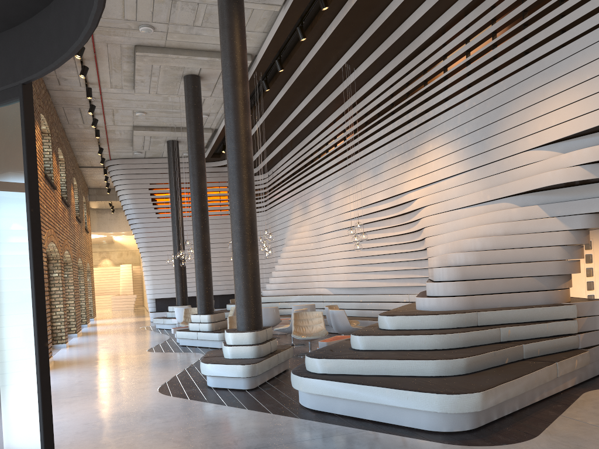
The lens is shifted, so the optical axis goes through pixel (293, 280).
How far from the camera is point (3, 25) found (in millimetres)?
2499

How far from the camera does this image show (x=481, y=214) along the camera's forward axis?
7.29 meters

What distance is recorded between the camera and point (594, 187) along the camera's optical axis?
6164 mm

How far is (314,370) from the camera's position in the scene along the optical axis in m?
5.53

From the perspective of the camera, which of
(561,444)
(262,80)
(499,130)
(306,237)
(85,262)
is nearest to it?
(561,444)

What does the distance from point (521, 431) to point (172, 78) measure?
10271 millimetres

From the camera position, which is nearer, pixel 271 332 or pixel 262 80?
pixel 271 332

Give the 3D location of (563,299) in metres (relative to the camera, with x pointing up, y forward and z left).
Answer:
(-0.24, 6.40, -3.35)

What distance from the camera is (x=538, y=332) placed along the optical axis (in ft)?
19.4

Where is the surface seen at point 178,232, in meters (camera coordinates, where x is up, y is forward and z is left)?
(1.51, 16.48, 3.67)

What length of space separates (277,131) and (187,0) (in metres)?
6.80

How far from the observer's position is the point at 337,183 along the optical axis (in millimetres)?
12580

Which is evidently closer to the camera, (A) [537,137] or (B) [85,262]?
(A) [537,137]

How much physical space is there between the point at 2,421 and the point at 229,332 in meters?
4.46

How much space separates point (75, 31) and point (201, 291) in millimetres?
9383

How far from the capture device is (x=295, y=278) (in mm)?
14672

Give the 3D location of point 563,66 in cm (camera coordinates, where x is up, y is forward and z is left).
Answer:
(250, 603, -315)

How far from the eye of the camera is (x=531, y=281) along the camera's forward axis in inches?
249

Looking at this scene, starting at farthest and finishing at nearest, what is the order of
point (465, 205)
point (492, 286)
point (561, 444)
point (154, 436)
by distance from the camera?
1. point (465, 205)
2. point (492, 286)
3. point (154, 436)
4. point (561, 444)

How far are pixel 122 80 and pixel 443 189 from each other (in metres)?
7.82

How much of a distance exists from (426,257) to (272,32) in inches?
202

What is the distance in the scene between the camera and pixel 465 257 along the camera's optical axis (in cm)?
659
